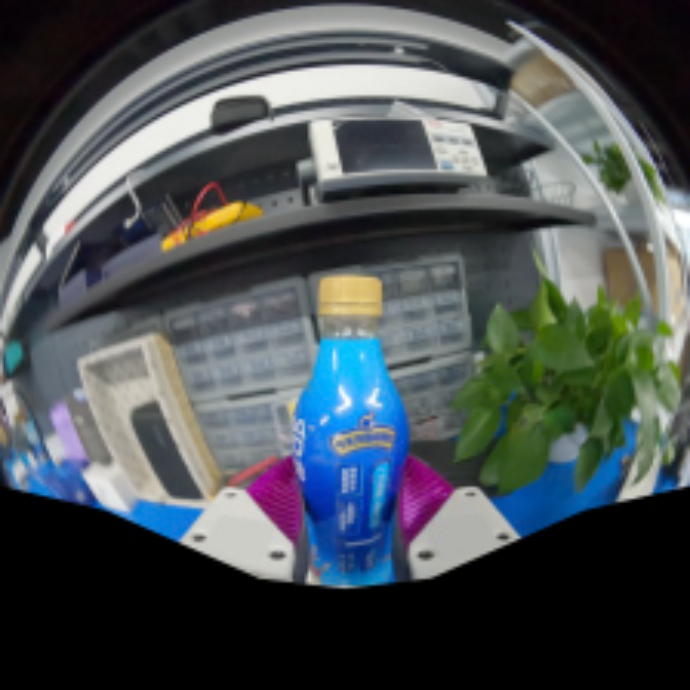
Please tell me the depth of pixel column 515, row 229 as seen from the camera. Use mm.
584 millimetres from the camera.
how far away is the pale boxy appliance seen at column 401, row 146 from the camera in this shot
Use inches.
9.4 inches, roughly.
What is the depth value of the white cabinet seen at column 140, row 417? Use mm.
Roughly 363 millimetres from the viewpoint.
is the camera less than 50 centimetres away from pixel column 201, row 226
Yes.
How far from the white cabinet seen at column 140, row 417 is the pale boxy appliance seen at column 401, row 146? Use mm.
577 millimetres
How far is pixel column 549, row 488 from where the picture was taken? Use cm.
29.5 centimetres from the camera.
